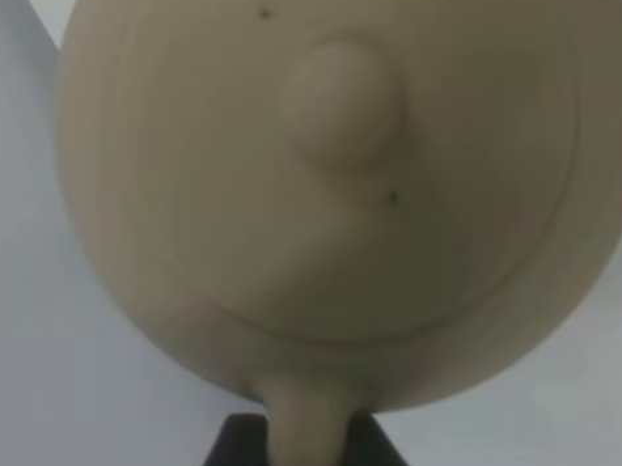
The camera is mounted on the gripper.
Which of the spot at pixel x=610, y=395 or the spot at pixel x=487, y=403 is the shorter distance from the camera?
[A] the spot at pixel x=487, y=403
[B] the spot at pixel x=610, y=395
[B] the spot at pixel x=610, y=395
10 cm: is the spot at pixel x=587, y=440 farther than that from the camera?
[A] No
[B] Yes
[B] Yes
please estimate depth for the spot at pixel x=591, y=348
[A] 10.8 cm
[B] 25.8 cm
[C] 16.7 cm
[B] 25.8 cm
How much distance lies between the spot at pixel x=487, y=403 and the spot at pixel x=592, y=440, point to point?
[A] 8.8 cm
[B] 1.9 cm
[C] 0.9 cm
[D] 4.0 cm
[D] 4.0 cm
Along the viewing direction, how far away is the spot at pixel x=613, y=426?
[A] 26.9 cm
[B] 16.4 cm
[A] 26.9 cm
